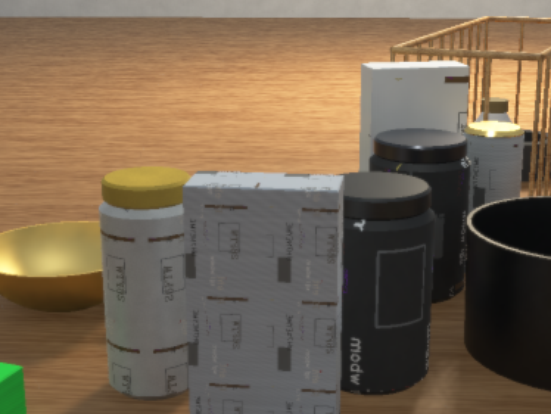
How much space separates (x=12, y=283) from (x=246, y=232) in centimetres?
29.9

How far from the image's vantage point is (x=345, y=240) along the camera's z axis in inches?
24.11

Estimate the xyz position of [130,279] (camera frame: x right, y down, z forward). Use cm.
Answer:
(-9.2, 4.6, 60.9)

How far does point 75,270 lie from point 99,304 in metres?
0.08

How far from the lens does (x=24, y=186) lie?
3.898 ft

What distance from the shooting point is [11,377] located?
1.965 ft

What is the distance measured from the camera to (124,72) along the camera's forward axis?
2.17 metres

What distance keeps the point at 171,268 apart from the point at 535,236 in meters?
0.32

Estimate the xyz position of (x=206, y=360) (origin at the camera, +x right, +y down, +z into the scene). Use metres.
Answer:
(-0.039, 0.087, 0.543)

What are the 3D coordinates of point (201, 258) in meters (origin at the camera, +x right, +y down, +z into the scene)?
(-0.041, 0.028, 0.527)

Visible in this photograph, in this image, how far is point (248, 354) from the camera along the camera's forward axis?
538 mm

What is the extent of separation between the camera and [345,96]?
184.3 centimetres

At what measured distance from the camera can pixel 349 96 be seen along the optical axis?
184.3 centimetres

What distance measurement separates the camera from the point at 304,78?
207.3 cm

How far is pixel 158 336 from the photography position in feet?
2.03
